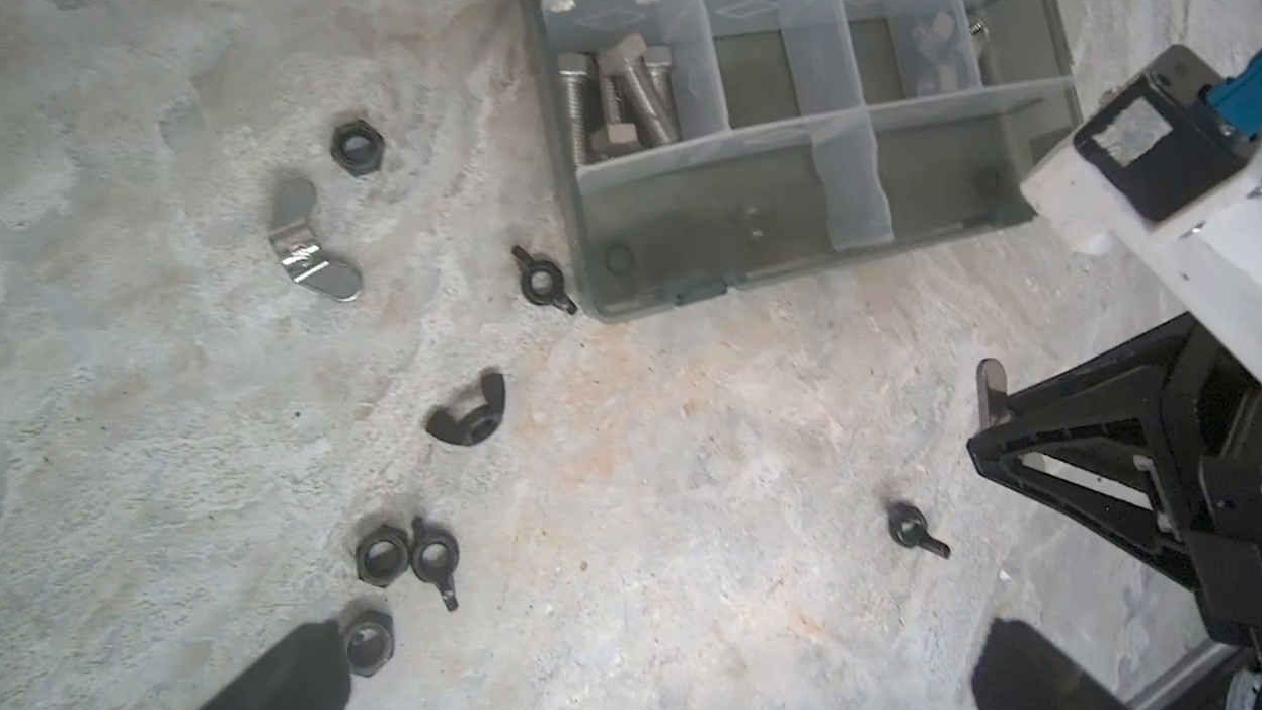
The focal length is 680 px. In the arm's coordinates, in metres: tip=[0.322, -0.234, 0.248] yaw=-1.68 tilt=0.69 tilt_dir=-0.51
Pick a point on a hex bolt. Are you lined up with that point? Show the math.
Hex bolt: at (618, 61)
Where the gripper would land if lowered straight down: (502, 464)
Gap right in the image ~ 0.043 m
Gap up in the image ~ 0.173 m
Image right, in the arm's axes = (cos(yaw), sin(yaw)) = (cos(-1.68), sin(-1.68)) = (-0.109, -0.994)
Image up, in the arm's axes = (-sin(yaw), cos(yaw)) = (0.994, -0.109)
Move = gap right * image right + gap up * image up = 0.043 * (-0.109, -0.994) + 0.173 * (0.994, -0.109) = (0.167, -0.062) m
Goal = tip + move = (0.322, -0.234) + (0.167, -0.062) = (0.489, -0.296) m
Length of the move = sqrt(0.167**2 + (-0.062)**2) = 0.178 m
Lined up (within 0.02 m)? 0.178 >= 0.02, so no
